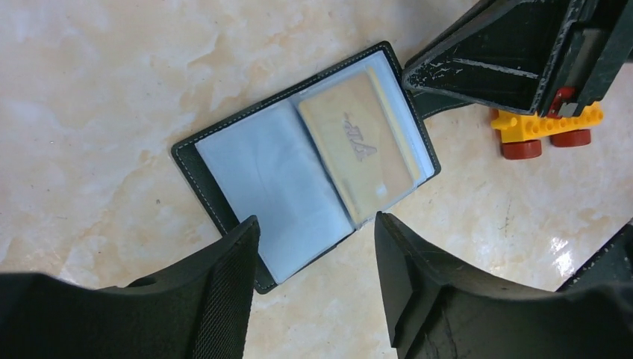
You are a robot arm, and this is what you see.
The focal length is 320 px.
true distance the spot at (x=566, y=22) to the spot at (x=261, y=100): 160 mm
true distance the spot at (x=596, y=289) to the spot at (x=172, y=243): 189 mm
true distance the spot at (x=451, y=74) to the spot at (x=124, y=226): 209 mm
